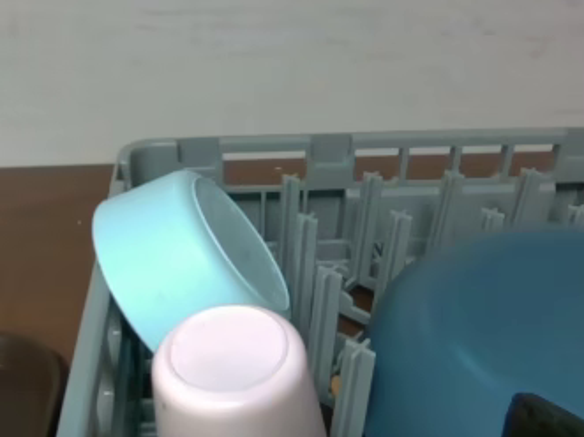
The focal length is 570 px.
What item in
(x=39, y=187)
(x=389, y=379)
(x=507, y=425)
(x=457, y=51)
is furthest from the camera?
(x=457, y=51)

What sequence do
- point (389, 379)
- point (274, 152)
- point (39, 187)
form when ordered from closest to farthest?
point (389, 379) < point (274, 152) < point (39, 187)

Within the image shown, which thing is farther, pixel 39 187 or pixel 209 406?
pixel 39 187

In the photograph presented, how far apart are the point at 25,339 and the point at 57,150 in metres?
0.29

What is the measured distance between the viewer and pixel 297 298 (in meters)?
0.34

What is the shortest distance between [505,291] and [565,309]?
0.02 m

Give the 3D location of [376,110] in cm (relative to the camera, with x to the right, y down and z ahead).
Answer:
(8.5, -11.3, 62.1)

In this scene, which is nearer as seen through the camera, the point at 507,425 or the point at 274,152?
the point at 507,425

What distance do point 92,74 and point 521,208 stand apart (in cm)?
39.8

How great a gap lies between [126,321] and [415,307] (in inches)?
5.24

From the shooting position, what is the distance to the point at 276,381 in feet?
0.65

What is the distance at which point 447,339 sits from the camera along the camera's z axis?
0.24 m

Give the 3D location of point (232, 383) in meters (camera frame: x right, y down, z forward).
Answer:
(-0.021, 0.057, 0.194)

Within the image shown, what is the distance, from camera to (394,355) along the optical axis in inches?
9.78

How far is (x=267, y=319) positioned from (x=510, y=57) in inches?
19.95

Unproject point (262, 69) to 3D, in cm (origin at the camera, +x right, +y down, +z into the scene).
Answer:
(-3.2, -14.8, 57.8)

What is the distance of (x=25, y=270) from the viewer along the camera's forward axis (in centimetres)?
41.5

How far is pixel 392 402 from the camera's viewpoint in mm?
238

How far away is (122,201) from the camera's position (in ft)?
0.90

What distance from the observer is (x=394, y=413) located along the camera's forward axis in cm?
23.6

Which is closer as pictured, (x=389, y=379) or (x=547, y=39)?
(x=389, y=379)

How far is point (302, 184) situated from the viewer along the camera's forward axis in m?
0.42

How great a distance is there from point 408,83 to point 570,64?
0.17 metres
